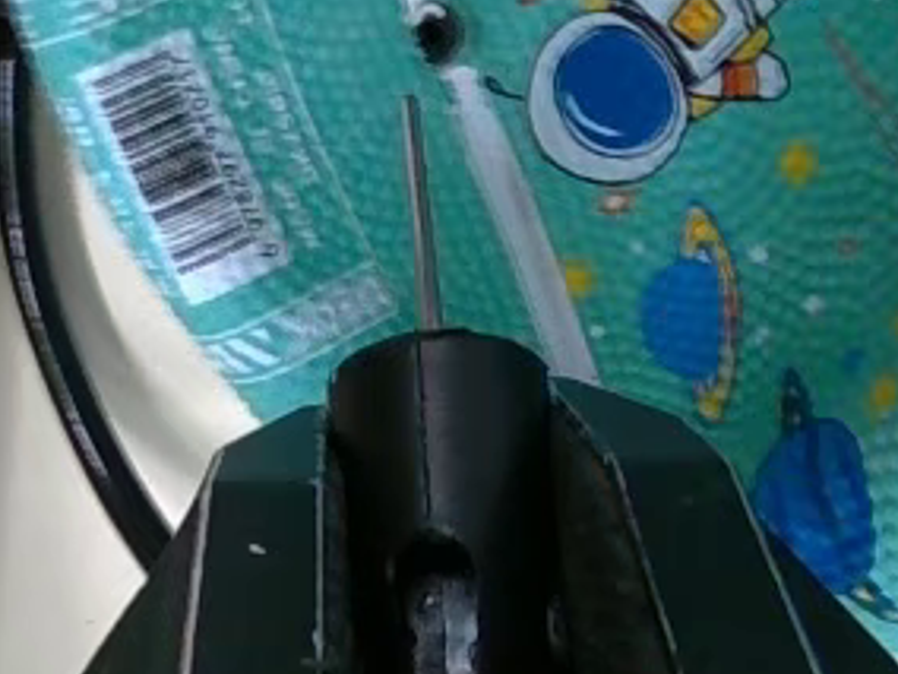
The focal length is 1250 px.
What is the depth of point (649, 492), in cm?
7.7
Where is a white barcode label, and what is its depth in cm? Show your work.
Location: (156, 99)
Edge pixels: (130, 50), (237, 287)
Size in the image = √((237 - 130)² + (287 - 50)²) = 260 px
Real size ≈ 2.8 cm
Distance = focal length × real size / size in the image = 1250 × 2.8 / 260 = 13.5 cm
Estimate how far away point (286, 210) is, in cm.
14.0
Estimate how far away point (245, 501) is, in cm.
8.1
